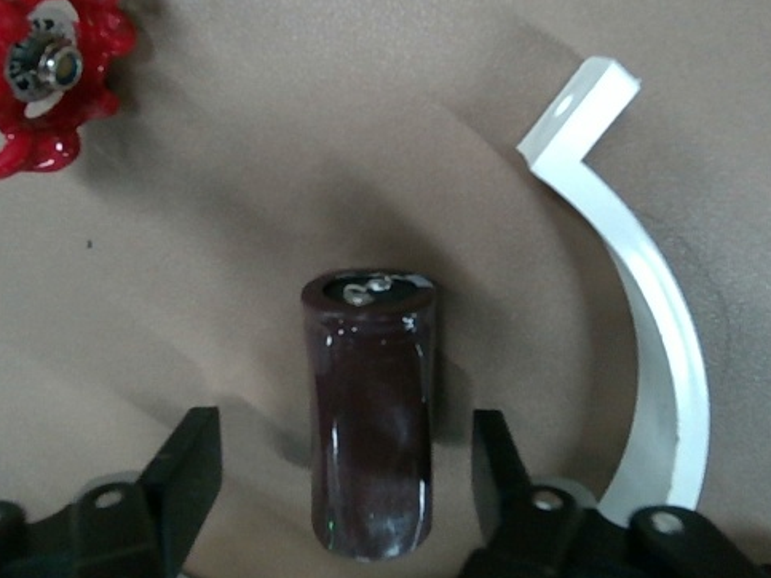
the white curved bracket distance from viewpoint ... 14 cm
length of the electrolytic capacitor ... 6 cm
